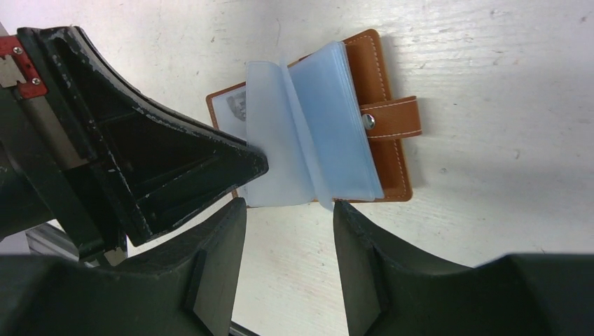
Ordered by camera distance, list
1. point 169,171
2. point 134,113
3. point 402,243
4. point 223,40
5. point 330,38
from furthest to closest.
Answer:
point 223,40 → point 330,38 → point 169,171 → point 134,113 → point 402,243

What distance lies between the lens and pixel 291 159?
20.4 centimetres

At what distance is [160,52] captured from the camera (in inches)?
11.33

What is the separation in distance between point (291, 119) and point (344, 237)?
10.2 centimetres

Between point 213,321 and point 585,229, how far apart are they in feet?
0.630

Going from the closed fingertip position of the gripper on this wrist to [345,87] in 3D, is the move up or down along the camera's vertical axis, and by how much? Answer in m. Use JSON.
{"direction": "up", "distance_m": 0.064}

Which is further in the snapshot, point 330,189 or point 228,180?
point 330,189

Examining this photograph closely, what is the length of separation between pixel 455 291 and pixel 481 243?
17.2 centimetres

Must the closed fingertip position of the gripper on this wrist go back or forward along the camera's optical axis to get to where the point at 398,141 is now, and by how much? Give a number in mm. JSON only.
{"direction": "forward", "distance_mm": 35}

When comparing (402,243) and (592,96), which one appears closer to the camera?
(402,243)

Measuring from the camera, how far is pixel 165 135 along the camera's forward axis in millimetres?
148

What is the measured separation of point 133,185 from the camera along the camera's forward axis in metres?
0.144

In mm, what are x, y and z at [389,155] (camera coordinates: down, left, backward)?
(-7, -58, -186)

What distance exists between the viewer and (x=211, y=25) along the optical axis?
9.81 inches

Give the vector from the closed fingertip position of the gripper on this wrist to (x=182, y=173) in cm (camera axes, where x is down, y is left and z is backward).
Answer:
(-1.5, 5.6, -1.1)

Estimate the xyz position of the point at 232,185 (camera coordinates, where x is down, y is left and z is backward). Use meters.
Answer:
(0.011, 0.037, -0.183)

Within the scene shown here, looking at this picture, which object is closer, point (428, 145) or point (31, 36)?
point (31, 36)

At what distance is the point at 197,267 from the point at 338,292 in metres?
0.205

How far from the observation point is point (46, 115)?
0.110 metres

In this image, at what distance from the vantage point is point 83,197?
12.5 centimetres

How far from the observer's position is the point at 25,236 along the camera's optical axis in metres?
0.594

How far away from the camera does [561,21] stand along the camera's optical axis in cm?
14.4

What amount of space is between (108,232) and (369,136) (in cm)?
14.8

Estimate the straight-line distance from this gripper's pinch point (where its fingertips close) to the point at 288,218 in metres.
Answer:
0.112

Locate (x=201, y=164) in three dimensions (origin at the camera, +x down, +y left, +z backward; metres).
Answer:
(-0.002, 0.051, -0.165)

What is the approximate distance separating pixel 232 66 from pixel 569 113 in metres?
0.220

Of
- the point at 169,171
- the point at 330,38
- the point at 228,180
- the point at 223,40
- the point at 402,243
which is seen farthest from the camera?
the point at 223,40
